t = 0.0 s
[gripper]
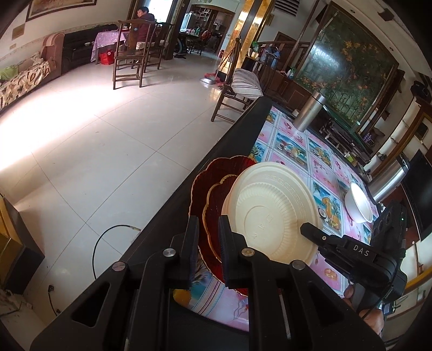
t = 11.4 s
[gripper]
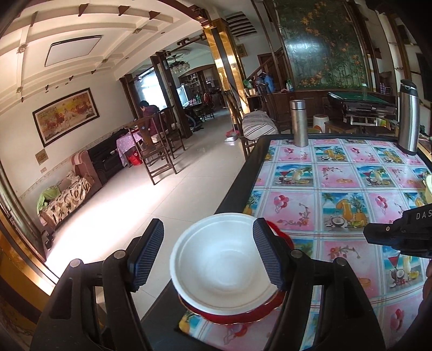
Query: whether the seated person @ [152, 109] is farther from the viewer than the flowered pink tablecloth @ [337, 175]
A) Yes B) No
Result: A
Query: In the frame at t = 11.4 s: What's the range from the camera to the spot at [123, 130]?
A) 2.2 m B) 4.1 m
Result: B
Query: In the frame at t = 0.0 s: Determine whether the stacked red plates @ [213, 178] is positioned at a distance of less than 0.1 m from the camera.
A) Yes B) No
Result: B
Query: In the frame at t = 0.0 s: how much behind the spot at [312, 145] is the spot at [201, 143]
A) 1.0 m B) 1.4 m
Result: A
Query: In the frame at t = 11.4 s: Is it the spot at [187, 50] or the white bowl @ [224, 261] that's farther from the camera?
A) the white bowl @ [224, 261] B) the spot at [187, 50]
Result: B
